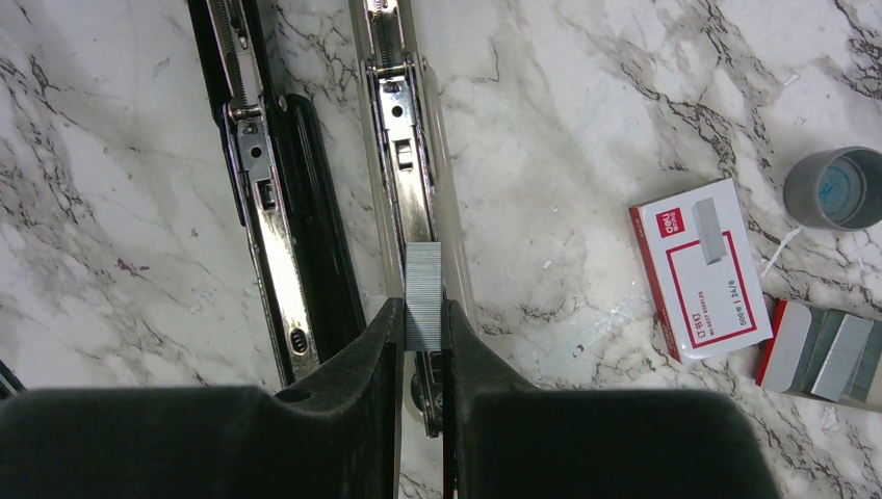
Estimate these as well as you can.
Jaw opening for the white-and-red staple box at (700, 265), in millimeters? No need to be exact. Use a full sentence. The width of the white-and-red staple box at (700, 265) is 41 millimeters.
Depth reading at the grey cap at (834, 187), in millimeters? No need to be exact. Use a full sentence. The distance between the lens and the grey cap at (834, 187) is 178 millimeters.
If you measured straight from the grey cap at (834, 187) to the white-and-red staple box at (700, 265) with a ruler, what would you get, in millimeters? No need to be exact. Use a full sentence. The Euclidean distance from the grey cap at (834, 187) to the white-and-red staple box at (700, 265) measures 61 millimeters.
